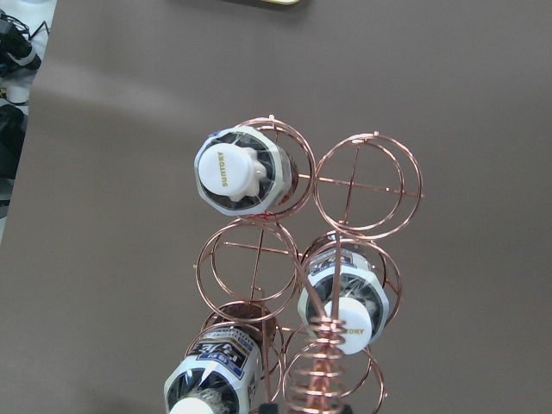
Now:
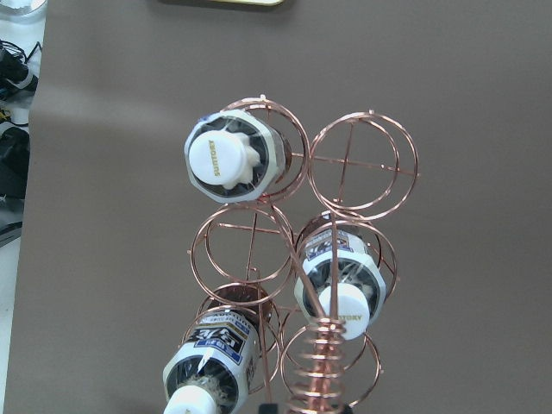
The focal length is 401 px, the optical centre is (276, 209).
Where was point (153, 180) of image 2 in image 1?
[155, 167]
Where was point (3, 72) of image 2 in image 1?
[6, 46]
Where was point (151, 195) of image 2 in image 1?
[151, 182]
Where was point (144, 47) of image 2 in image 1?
[158, 34]
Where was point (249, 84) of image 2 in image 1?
[260, 82]
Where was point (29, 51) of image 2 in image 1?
[34, 29]
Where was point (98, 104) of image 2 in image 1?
[105, 86]
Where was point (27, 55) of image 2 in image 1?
[31, 33]
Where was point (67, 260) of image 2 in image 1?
[55, 243]
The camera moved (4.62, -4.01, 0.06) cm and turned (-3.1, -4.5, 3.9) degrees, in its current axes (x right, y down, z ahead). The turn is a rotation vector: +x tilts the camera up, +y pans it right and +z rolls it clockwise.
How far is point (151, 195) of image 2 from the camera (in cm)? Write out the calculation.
In image 1: (151, 182)
Lens distortion: small
Corrected for the turn = (151, 182) rotated by (3.1, 4.5, -3.9) degrees = (182, 168)
Disparity in x = 182 - 151 = 31 px
Pixels from centre = 182 - 276 = -94 px
Depth = (focal length × move right - pixels from centre × move ahead) / disparity = (401 × 4.62 - (-94) × 0.06) / 31 = (1852.62 - (-5.64)) / 31 = 1858.26 / 31 = 59.9 cm
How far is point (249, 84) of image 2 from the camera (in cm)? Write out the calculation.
In image 1: (260, 82)
Lens distortion: small
Corrected for the turn = (260, 82) rotated by (3.1, 4.5, -3.9) degrees = (282, 58)
Disparity in x = 282 - 249 = 33 px
Pixels from centre = 282 - 276 = 6 px
Depth = (focal length × move right - pixels from centre × move ahead) / disparity = (401 × 4.62 - 6 × 0.06) / 33 = (1852.62 - 0.36) / 33 = 1852.26 / 33 = 56.1 cm
